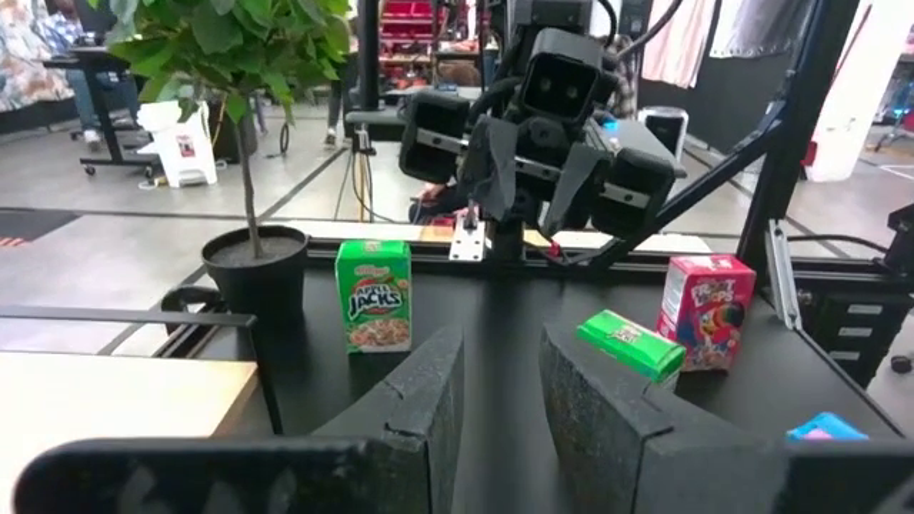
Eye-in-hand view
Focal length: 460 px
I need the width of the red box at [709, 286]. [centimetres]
8.2 cm
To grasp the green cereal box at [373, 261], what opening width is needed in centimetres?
7.4 cm
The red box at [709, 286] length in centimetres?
12.7 cm
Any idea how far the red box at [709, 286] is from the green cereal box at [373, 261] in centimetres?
34.1 cm
